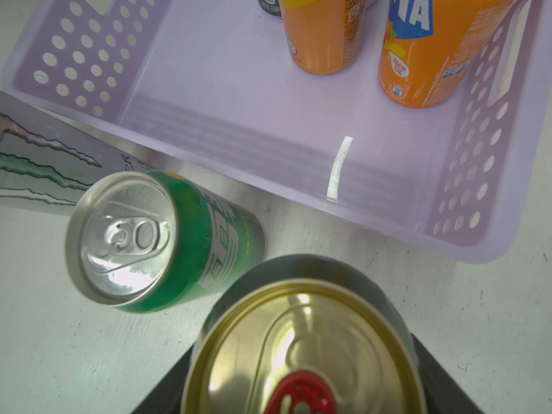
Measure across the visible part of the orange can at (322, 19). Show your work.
Physical size ≈ 5.8 cm
Opposite edges: (282, 19), (362, 19)
Size in pixels = 362 - 282 = 80 px
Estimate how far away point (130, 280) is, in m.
0.104
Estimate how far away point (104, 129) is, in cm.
15.9
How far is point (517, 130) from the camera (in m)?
0.123
